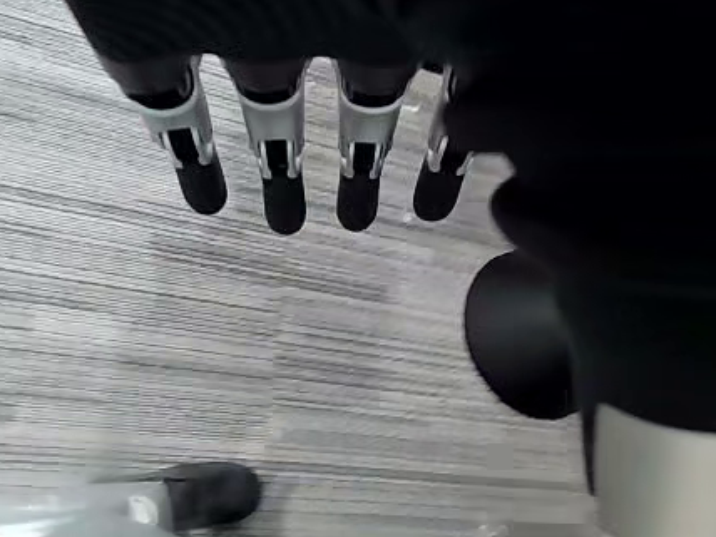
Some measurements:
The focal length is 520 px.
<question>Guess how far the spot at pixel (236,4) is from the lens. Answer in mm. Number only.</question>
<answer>74</answer>
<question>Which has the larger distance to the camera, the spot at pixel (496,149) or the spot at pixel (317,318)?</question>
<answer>spot at pixel (317,318)</answer>
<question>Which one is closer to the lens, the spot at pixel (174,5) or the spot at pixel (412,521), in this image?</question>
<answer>spot at pixel (174,5)</answer>
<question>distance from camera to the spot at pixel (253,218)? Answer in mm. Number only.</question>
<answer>652</answer>
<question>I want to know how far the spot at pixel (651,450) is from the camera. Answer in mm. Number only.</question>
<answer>69</answer>
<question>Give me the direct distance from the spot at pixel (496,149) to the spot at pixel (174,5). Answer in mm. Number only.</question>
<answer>49</answer>
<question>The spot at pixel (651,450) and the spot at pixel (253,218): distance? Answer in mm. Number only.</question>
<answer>613</answer>
